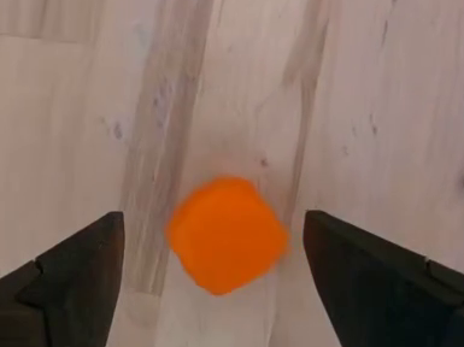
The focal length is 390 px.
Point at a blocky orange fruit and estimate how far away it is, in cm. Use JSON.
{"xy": [227, 236], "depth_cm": 13.1}
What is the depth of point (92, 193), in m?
0.170
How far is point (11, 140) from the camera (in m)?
0.175
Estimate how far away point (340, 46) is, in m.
0.156
